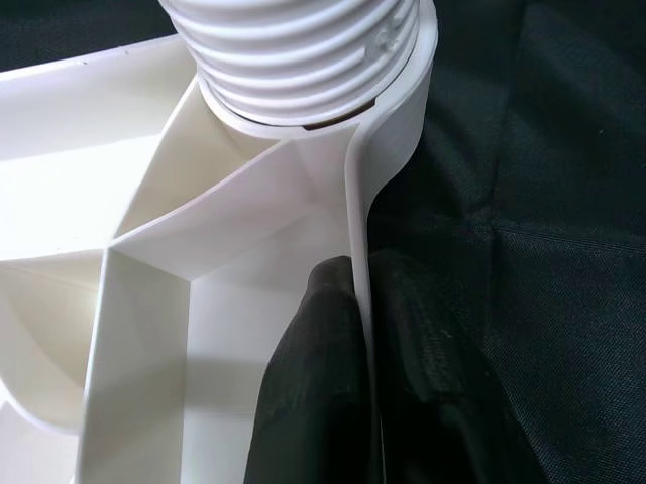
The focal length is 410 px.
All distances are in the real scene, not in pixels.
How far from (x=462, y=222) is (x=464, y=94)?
45 millimetres

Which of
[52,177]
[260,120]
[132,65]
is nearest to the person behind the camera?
[260,120]

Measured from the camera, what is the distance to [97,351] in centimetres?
9.8

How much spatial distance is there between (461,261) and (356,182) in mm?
45

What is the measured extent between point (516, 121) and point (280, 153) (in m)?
0.077

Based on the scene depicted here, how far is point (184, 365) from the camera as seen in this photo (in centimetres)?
12.7

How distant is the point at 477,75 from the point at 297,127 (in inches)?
3.02

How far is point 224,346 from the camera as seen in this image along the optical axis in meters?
0.126

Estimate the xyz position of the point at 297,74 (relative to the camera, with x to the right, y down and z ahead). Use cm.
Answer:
(-0.6, -3.2, 7.8)

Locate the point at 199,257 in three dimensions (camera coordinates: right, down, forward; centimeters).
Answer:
(-4.0, 0.6, 12.7)

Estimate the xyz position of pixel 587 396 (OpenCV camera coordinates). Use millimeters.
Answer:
(63, 38, 96)

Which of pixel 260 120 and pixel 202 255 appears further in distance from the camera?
pixel 202 255

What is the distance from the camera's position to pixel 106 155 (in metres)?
0.171

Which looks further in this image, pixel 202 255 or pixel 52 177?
pixel 52 177

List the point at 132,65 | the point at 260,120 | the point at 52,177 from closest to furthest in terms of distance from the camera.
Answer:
the point at 260,120, the point at 132,65, the point at 52,177

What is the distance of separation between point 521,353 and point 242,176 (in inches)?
3.33

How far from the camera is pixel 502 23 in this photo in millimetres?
137

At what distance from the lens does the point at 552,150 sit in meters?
0.119

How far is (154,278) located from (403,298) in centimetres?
8.7

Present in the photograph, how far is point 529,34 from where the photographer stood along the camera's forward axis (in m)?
0.134

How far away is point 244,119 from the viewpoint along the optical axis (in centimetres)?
9.7

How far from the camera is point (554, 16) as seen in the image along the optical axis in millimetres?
133
